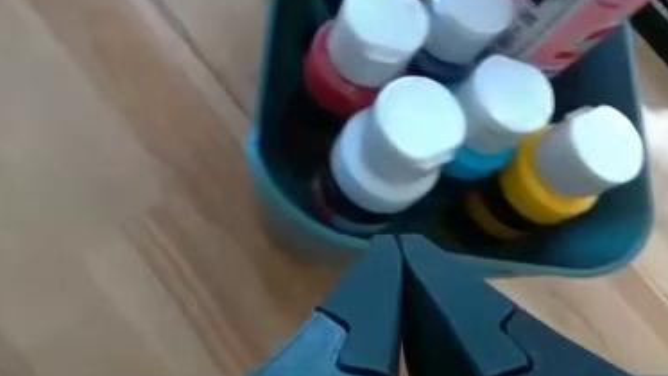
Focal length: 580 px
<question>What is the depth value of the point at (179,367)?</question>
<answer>Approx. 8.7 in.</answer>
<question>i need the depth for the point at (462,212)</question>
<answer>Approx. 8.9 in.</answer>
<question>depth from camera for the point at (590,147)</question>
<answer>Approx. 6.9 in.</answer>
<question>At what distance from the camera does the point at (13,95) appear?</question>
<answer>Approx. 9.2 in.</answer>
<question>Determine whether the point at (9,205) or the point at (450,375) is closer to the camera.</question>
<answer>The point at (450,375).</answer>
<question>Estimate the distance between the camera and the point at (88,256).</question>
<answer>Approx. 8.8 in.</answer>
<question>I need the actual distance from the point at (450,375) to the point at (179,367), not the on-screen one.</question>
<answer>Approx. 6.8 in.</answer>
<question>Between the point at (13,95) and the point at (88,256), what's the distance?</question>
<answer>Approx. 2.9 in.</answer>
